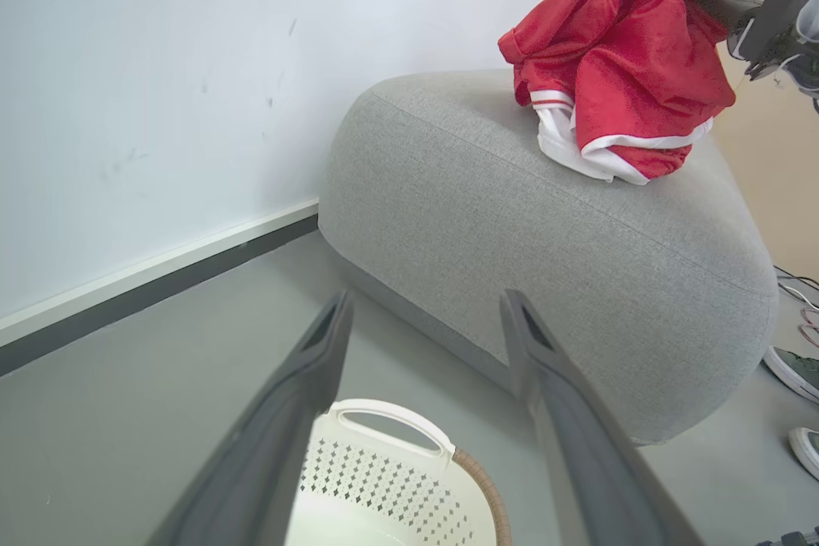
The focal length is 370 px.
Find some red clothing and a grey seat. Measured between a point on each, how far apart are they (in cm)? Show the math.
Red clothing: pixel (620, 76), depth ~ 37.1 cm
Grey seat: pixel (544, 227), depth ~ 38.4 cm
Offset across the image ~ 17.3 cm
Depth offset = 38.4 - 37.1 = 1.3 cm
Straight-line distance = sqrt(offset across the image**2 + depth offset**2) = sqrt(17.3**2 + 1.3**2) = 17.3 cm
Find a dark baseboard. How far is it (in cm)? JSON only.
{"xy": [130, 300], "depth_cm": 44.7}
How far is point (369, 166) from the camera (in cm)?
44.3
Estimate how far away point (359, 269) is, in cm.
51.7
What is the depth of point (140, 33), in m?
0.323
